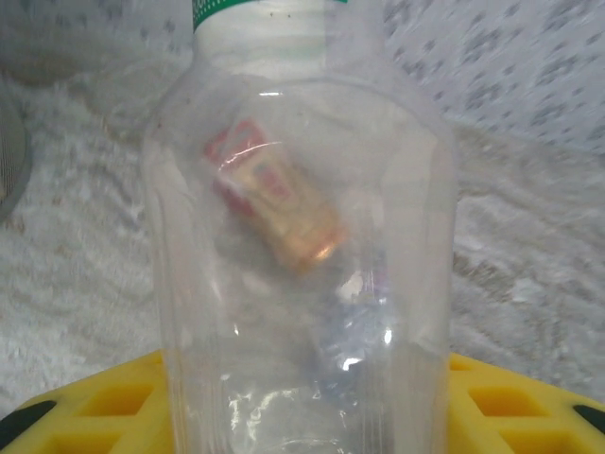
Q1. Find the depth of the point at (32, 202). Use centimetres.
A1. 30.7 centimetres

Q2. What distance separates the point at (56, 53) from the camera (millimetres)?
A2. 371 millimetres

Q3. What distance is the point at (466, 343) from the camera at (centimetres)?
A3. 37.9 centimetres

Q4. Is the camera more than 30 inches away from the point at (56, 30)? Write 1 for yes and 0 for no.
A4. 0

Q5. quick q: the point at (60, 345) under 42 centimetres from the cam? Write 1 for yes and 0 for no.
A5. 1

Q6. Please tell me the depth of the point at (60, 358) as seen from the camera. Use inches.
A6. 10.6 inches

